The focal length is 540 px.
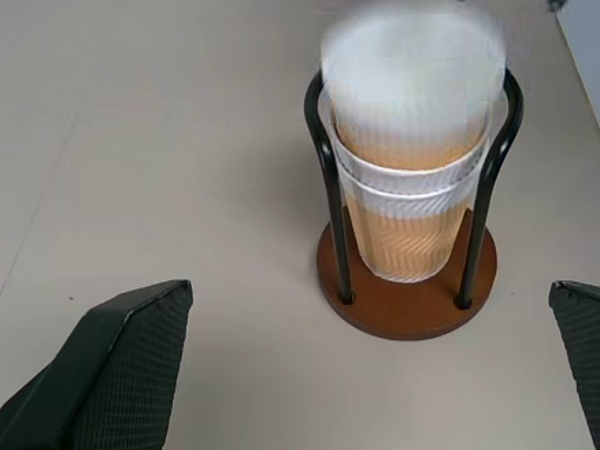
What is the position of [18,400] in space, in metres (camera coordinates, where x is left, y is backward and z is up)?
(0.034, -0.064, -0.021)

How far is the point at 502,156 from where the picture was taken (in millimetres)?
198

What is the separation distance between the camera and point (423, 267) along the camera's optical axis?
0.285 meters

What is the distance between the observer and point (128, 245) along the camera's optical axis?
0.358 metres

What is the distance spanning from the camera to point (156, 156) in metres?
0.403

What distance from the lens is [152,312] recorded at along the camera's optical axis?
0.083 metres

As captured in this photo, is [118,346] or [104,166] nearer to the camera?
[118,346]

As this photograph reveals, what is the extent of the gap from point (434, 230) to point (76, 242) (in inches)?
9.52

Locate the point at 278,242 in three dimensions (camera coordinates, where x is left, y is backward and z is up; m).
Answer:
(0.013, -0.342, -0.012)

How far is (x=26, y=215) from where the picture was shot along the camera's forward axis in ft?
1.267

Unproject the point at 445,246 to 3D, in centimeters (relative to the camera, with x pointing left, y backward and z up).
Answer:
(-7.5, -27.5, -1.1)

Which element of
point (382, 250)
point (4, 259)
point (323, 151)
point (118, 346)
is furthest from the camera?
point (4, 259)

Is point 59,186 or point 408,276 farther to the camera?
point 59,186

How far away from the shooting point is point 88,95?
45.9cm

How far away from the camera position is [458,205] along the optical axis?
242mm

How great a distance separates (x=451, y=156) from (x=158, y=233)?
21.6cm

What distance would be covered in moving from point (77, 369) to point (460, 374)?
24.9cm

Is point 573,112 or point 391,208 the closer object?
point 391,208

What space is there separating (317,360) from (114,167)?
0.216m

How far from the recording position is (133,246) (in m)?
0.356

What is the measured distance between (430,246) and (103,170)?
25.5cm

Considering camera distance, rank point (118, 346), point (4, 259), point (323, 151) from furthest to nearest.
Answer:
point (4, 259) > point (323, 151) > point (118, 346)

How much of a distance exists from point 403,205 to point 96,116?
0.304m
